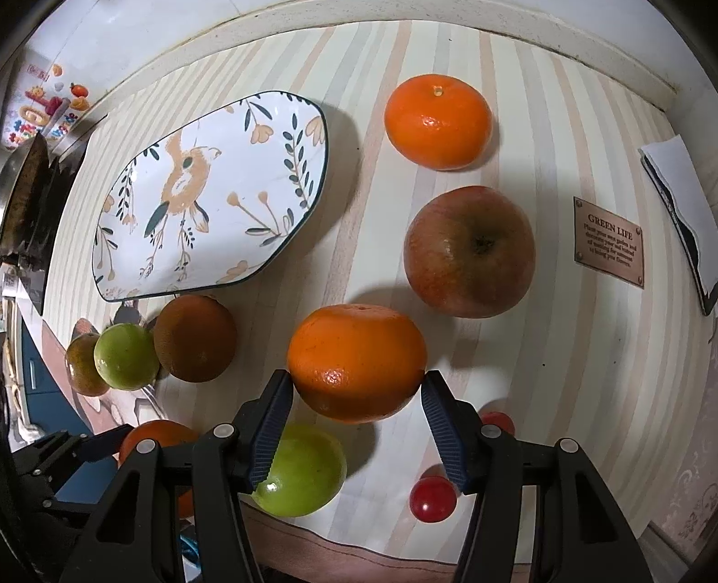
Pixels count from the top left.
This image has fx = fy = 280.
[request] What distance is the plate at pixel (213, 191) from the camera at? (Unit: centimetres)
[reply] Around 19.0 centimetres.
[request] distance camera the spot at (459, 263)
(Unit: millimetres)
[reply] Depth: 99 millimetres.
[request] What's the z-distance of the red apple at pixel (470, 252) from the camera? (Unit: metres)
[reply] The camera is 0.098 metres from the red apple at pixel (470, 252).
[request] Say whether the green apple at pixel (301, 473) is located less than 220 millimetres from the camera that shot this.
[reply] Yes.
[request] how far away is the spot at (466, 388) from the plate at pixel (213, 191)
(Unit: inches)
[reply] I get 8.8 inches.
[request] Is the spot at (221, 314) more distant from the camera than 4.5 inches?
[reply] Yes.
